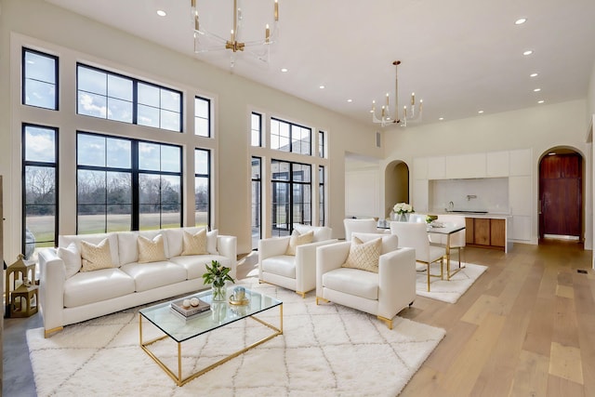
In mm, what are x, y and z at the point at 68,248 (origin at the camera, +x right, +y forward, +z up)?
(-2481, 3180, -544)

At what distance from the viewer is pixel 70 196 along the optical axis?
3.94 metres

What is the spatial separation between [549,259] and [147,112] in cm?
785

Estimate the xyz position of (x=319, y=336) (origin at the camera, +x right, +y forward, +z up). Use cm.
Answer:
(20, 266, -125)

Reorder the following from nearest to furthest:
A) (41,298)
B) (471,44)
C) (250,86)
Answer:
(41,298), (471,44), (250,86)

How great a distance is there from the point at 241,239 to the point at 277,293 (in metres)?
2.46

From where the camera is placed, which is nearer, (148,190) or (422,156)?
(148,190)

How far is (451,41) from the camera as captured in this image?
449 centimetres

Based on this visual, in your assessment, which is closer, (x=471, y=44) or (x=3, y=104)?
(x=3, y=104)

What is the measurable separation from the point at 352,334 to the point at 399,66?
15.6 feet

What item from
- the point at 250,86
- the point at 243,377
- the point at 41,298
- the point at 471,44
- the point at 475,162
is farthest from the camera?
the point at 475,162

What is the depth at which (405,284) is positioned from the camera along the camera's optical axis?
3047 mm

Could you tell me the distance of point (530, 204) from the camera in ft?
24.7

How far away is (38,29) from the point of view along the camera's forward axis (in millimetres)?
3701

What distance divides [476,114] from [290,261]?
24.3 feet

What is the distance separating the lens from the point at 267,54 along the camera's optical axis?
16.2 feet

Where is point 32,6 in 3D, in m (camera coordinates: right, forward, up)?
(-3.31, 3.66, 2.39)

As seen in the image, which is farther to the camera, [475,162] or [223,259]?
[475,162]

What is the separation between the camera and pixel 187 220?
512 centimetres

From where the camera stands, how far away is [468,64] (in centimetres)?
526

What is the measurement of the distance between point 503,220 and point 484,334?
513 cm

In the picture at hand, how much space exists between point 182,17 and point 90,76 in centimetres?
160

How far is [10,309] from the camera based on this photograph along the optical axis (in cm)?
303
